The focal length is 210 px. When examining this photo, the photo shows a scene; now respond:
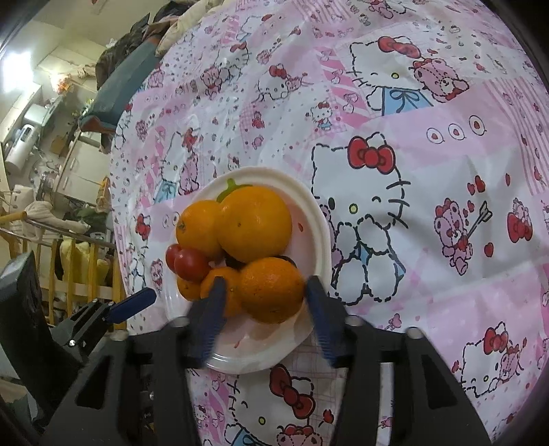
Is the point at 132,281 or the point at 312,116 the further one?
the point at 132,281

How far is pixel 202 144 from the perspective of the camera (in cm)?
27.1

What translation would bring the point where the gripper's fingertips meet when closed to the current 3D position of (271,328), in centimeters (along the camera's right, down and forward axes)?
(0.4, 4.7, 3.4)

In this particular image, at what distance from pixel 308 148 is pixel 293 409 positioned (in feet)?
0.784

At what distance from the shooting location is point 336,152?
165 millimetres

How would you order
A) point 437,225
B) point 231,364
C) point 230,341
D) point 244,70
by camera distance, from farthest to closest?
point 244,70 > point 230,341 > point 231,364 > point 437,225

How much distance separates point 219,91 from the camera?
0.296 metres

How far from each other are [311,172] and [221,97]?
0.220 metres

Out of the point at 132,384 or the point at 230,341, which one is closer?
the point at 132,384

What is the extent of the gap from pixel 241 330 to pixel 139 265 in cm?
21.9

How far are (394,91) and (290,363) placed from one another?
0.258 m

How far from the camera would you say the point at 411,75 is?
4.96 inches

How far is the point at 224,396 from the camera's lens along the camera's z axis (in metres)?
0.175

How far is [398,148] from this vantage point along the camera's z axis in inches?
5.15

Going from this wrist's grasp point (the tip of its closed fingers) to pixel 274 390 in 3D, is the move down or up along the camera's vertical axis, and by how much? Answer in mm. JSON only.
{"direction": "down", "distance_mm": 110}

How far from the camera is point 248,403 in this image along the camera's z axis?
0.519 ft

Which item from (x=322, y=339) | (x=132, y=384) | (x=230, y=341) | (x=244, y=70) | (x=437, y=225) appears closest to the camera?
(x=132, y=384)

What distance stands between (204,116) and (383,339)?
0.348 metres

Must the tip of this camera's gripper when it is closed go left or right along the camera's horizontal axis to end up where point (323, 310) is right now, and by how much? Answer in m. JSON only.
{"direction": "right", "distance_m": 0.023}

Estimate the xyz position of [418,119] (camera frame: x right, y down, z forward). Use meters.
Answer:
(0.125, -0.089, 0.122)

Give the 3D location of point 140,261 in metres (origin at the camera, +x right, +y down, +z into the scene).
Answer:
(-0.205, 0.054, 0.300)

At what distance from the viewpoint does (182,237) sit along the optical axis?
0.630 feet

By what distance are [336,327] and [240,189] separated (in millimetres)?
129

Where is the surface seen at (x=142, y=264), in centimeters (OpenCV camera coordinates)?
(-19.9, 5.7, 29.6)

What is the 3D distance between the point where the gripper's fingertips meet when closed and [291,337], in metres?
0.043

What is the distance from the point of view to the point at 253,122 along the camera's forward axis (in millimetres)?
225

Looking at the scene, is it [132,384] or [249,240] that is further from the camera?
[249,240]
